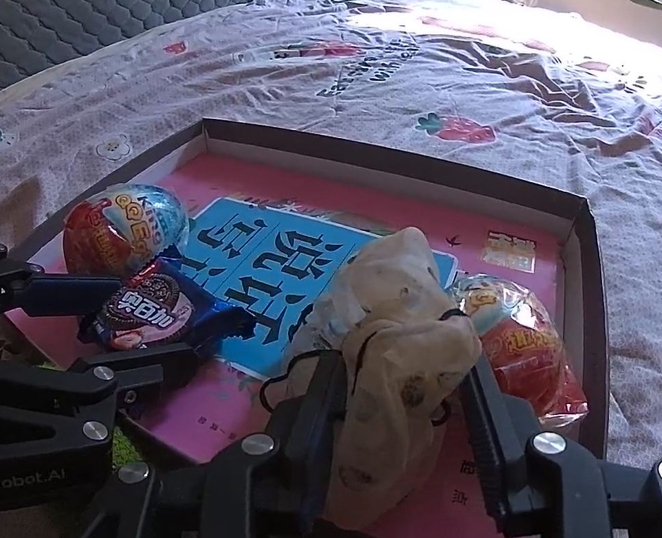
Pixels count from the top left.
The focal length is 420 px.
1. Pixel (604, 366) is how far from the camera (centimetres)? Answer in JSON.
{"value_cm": 13.4}
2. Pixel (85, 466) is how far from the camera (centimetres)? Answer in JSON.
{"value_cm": 8.6}
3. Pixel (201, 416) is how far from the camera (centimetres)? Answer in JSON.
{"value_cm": 16.0}
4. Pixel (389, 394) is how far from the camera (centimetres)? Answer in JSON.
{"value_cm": 9.9}
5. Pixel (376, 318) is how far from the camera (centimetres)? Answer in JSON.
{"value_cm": 11.6}
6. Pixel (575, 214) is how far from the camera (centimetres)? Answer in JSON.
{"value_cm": 23.2}
